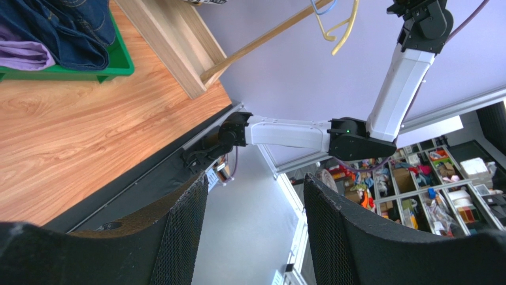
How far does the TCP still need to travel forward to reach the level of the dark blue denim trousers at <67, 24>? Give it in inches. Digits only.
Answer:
12
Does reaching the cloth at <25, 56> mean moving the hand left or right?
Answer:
left
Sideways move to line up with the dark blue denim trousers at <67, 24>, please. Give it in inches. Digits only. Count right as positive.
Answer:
-12
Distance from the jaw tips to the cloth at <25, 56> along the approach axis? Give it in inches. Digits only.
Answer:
9
